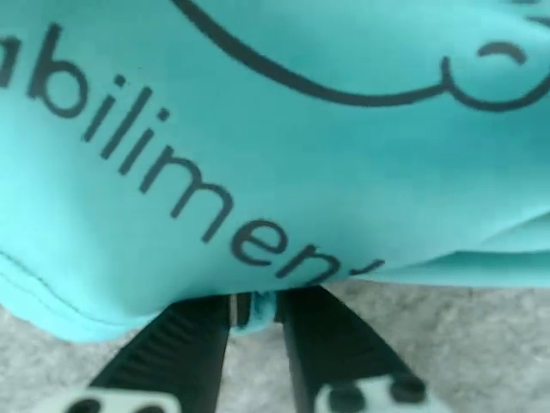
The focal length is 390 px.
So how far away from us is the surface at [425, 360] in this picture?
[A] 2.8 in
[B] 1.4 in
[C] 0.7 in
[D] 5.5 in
[D]

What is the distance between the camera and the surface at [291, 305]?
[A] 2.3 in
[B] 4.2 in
[B]

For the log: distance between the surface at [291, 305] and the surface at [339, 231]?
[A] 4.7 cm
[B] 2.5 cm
[B]

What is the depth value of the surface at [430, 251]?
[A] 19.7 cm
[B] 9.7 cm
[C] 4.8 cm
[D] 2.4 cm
[B]

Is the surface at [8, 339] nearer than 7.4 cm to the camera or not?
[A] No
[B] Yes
[A]

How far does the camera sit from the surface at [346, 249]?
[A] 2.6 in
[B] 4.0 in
[B]

